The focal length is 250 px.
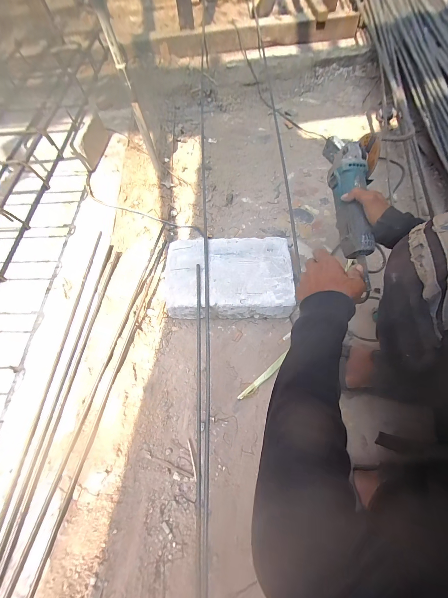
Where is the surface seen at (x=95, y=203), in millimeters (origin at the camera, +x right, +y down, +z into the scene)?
(-422, -312, 808)

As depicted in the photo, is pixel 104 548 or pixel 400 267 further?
pixel 104 548

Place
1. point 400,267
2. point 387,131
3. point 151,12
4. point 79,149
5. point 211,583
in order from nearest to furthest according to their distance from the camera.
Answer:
point 400,267, point 211,583, point 79,149, point 387,131, point 151,12

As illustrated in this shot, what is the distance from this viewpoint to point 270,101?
1091mm

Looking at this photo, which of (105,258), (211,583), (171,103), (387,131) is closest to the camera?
(211,583)

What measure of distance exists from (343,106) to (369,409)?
120.2 cm

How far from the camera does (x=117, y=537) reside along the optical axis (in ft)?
1.527

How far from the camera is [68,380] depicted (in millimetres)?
569

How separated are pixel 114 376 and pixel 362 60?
5.392ft

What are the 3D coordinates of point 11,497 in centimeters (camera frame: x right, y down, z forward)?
(-41.3, 38.6, 47.9)

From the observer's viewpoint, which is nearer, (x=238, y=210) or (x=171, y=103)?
(x=238, y=210)

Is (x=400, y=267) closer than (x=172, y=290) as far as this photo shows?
Yes

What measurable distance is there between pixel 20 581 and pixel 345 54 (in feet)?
6.403

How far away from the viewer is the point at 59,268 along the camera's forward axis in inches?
27.95

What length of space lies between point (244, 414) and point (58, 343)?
0.481 m

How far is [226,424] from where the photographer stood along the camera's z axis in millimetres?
560

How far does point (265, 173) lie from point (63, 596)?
1.165m

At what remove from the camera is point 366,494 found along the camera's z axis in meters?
0.436

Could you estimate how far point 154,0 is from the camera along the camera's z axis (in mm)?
1487

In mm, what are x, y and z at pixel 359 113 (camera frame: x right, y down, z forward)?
(561, -769, 1023)

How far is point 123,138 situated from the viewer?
3.215ft

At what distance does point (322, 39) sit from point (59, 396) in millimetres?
1787

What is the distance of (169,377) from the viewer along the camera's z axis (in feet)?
2.007
